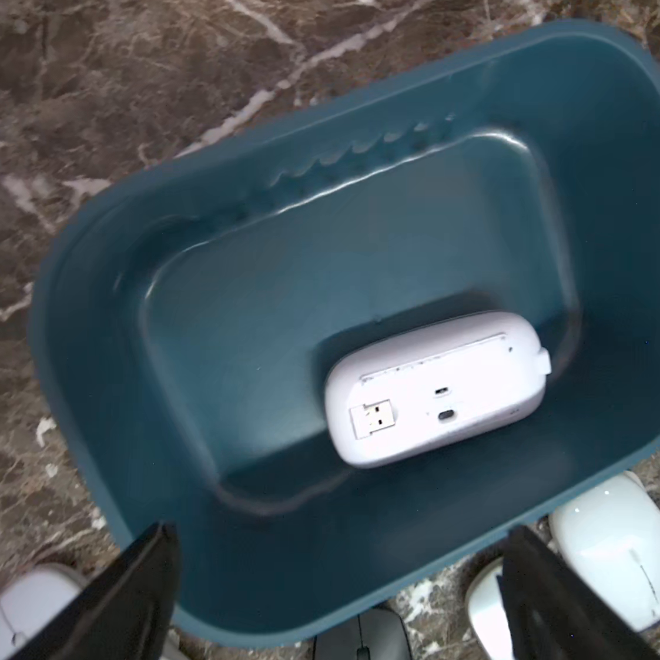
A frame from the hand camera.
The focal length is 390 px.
Input: Which is closer to the end-of-arm tool, the white mouse @ (615, 536) or the black mouse @ (364, 647)?
Output: the black mouse
